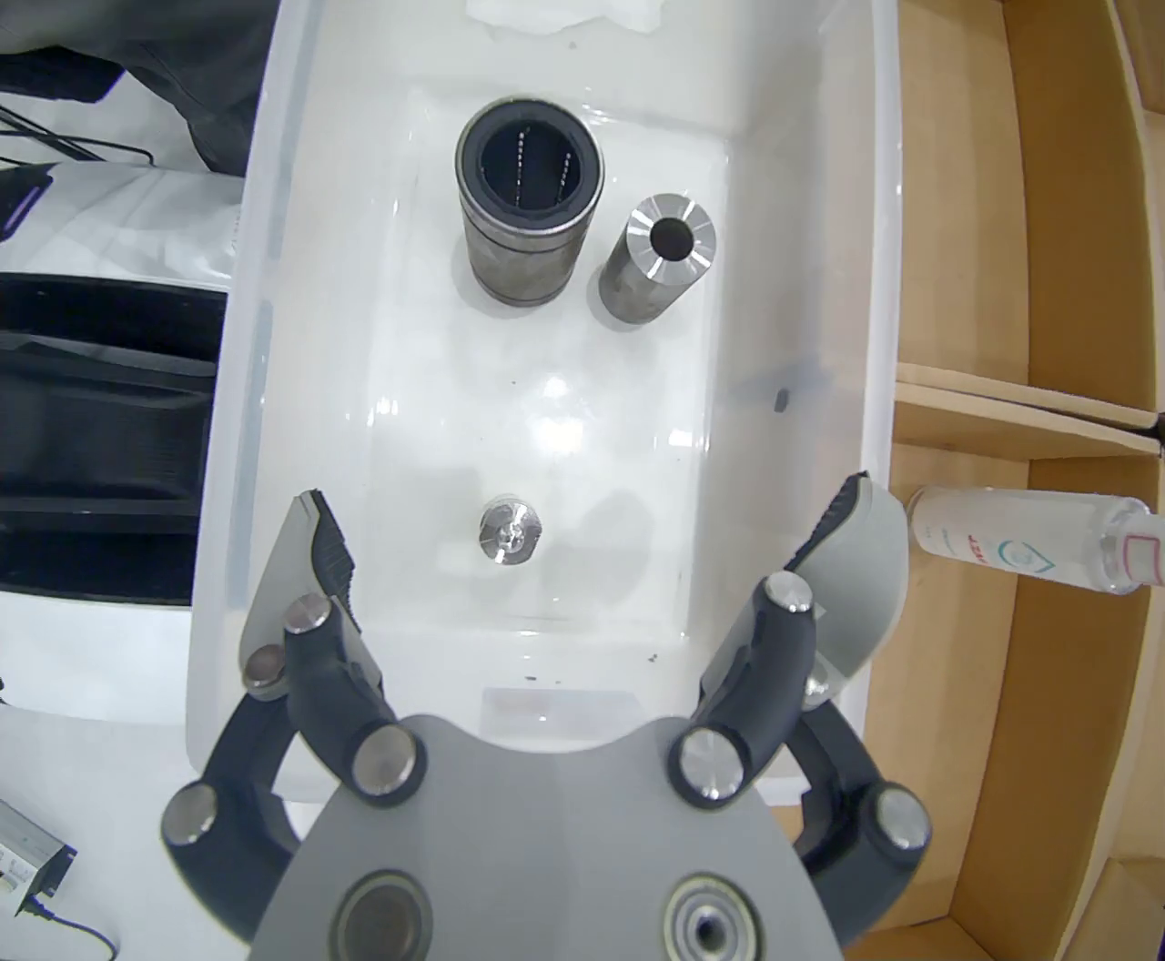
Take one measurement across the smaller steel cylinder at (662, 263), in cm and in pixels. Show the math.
Physical size ≈ 3.6 cm
Endpoints: (618, 240), (696, 281)
Size in the image = √((696 - 618)² + (281 - 240)²) = 88 px
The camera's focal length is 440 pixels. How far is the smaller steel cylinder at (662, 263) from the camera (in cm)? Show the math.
Depth = focal length · physical size / size in the image = 440 · 3.6 / 88 = 18.0 cm
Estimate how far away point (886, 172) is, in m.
0.137
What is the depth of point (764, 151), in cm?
20.6
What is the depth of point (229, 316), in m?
0.108
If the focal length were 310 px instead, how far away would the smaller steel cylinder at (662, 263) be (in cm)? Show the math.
Depth = focal length · physical size / size in the image = 310 · 3.6 / 88 = 12.7 cm
